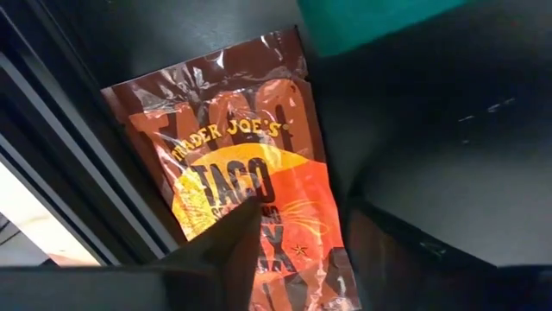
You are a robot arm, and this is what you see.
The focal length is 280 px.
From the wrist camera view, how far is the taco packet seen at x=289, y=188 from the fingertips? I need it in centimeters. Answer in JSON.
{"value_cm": 0.9}
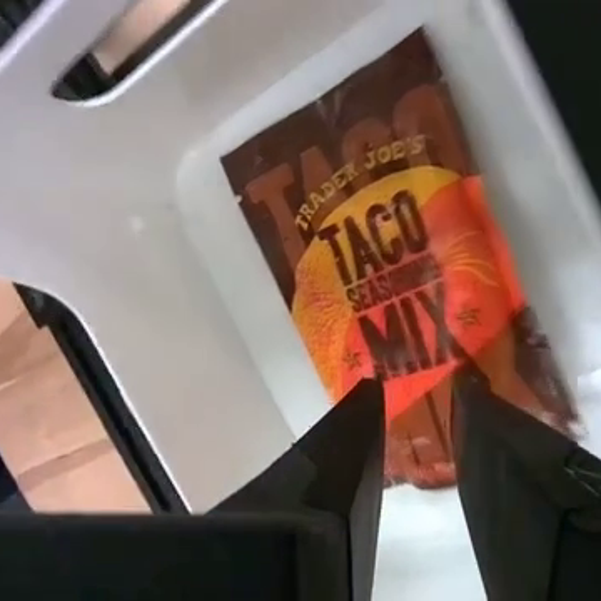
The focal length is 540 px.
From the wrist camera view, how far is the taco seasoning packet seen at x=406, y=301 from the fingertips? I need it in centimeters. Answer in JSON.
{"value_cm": 6.5}
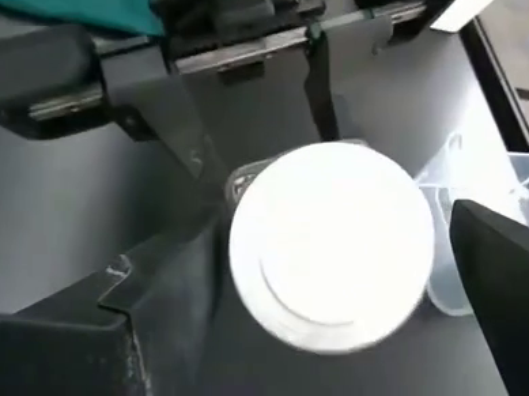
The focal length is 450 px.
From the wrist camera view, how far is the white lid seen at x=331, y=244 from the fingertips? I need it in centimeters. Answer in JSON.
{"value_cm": 2.1}
